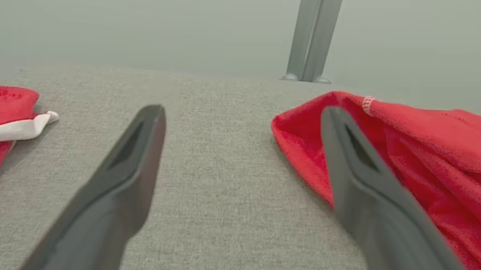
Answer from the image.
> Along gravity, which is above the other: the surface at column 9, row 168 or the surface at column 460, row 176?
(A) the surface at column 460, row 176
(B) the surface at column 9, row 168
A
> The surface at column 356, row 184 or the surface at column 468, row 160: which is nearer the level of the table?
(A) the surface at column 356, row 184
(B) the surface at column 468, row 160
B
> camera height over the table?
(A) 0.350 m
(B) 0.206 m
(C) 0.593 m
B
